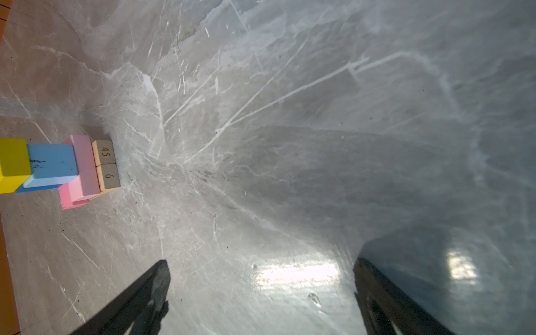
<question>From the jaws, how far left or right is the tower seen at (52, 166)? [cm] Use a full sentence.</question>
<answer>The lateral move that lines the hand up with the tower seen at (52, 166) is 18.6 cm left.</answer>
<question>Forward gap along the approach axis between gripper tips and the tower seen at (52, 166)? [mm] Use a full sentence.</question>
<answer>In the gripper's forward direction, the gap from the tips to the tower seen at (52, 166) measures 90 mm.</answer>
